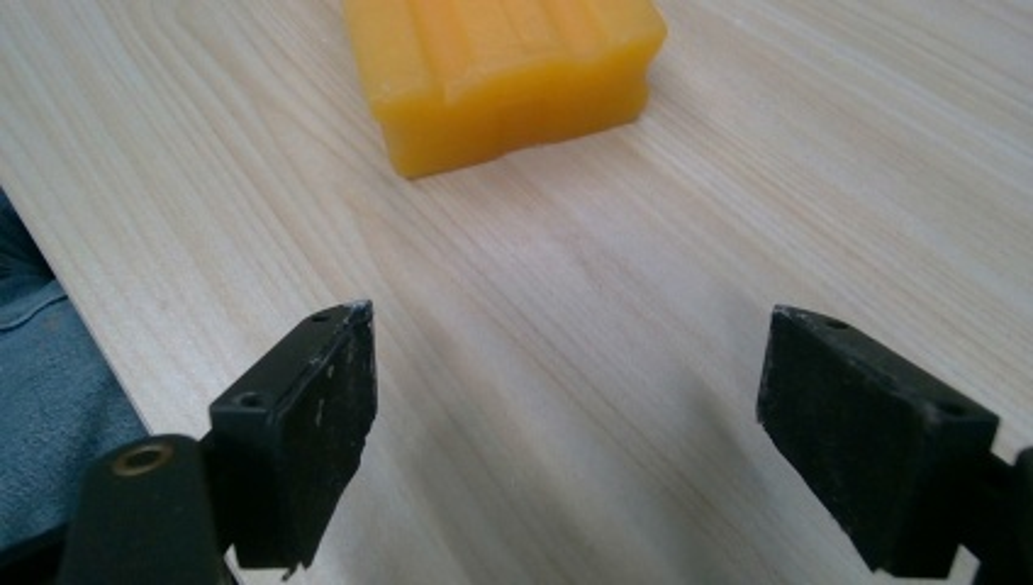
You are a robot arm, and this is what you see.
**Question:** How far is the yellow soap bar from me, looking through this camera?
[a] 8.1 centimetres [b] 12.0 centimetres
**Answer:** [b] 12.0 centimetres

